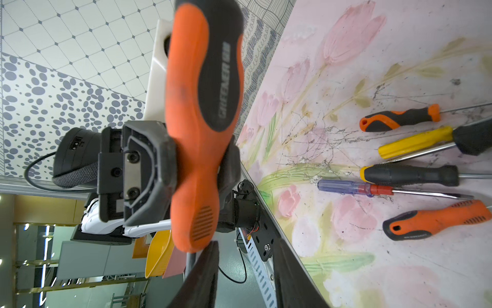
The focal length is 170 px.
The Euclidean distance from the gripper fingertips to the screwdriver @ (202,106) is 3 inches.
